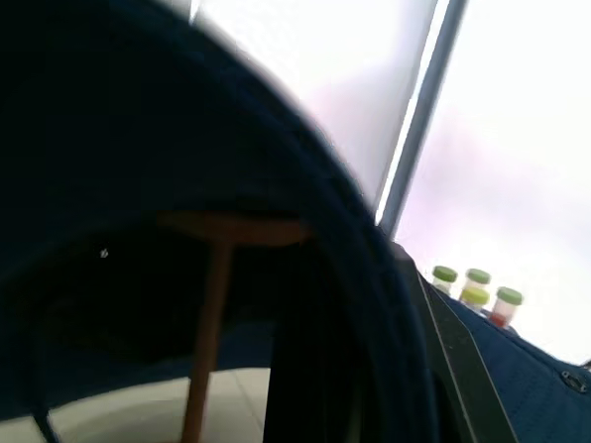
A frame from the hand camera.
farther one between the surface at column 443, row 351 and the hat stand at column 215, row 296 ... The hat stand at column 215, row 296.
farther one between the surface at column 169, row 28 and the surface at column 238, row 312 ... The surface at column 238, row 312.
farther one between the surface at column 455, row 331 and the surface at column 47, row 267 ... The surface at column 47, row 267.
